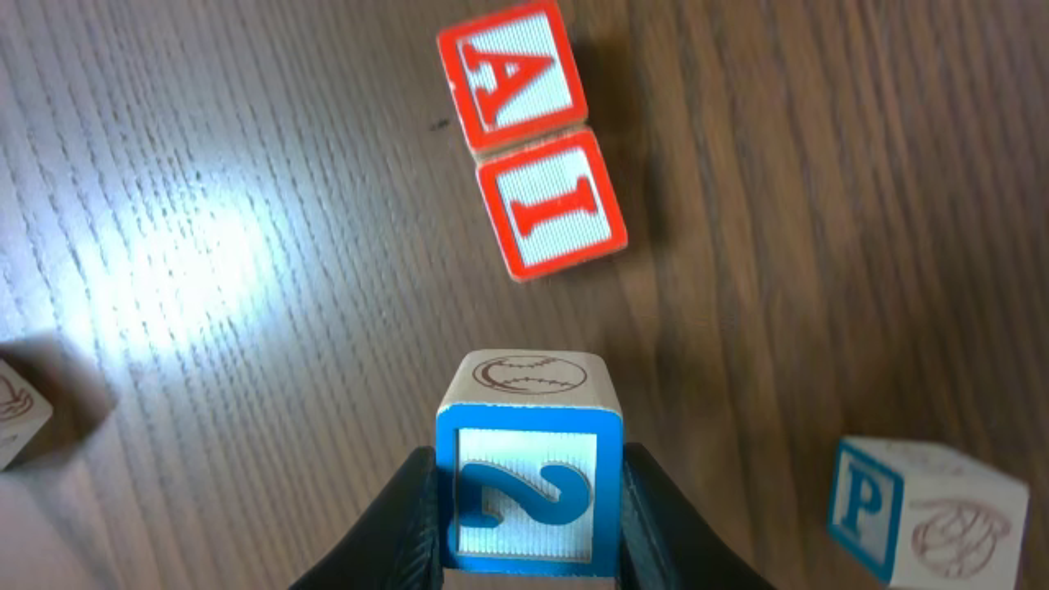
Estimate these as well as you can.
Horizontally, relative to the white block seen at column 23, row 403, is the red-white block seen at column 551, row 205 left or right in the picture?
(A) left (B) right
B
In terms of width, is the red-white block seen at column 551, row 205 smaller than 0.06 m?
(A) Yes (B) No
A
From the red-white block seen at column 551, row 205, which vertical direction in the image leads to the white block seen at column 23, row 403? Pick up or down.
(A) up (B) down
B
